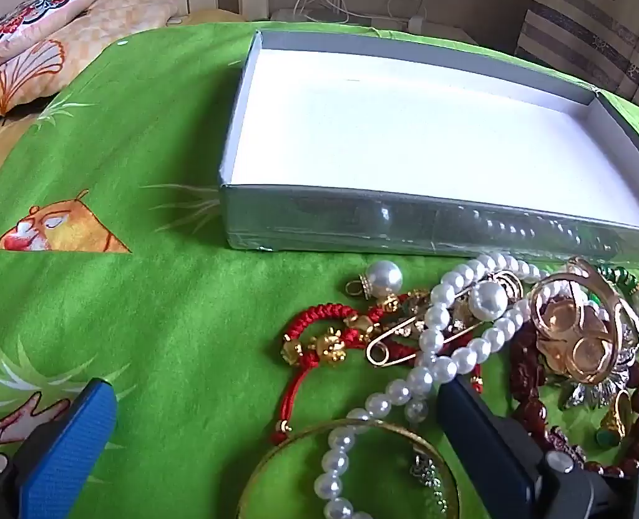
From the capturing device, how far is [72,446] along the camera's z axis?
6.9 cm

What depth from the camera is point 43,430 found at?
0.218 feet

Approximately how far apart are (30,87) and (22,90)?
2.1cm

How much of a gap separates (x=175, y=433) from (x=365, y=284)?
7.8 cm

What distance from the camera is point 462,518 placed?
0.090 meters

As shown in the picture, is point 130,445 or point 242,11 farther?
point 242,11

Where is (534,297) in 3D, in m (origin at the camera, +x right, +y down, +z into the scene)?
(0.080, 0.013, 0.127)

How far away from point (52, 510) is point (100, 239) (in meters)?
0.113

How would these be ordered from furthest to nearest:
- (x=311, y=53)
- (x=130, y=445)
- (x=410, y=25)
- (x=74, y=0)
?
(x=410, y=25) → (x=74, y=0) → (x=311, y=53) → (x=130, y=445)

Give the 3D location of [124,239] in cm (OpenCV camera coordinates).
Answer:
(-7.9, -0.9, 14.2)

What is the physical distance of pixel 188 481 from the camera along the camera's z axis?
92mm

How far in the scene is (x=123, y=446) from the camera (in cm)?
9.5

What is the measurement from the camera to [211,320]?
0.124m

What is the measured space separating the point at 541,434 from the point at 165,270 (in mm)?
144

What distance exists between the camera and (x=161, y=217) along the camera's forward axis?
15.1 cm

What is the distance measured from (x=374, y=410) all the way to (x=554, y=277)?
89mm

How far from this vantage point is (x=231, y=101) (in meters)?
0.213

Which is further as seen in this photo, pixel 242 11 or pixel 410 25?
pixel 242 11

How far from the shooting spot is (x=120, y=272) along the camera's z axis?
132mm

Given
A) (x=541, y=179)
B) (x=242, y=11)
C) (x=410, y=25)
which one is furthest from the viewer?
(x=242, y=11)

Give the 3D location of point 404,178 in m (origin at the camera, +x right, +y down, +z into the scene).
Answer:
(0.041, -0.038, 0.177)

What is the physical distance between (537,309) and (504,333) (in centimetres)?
2.0
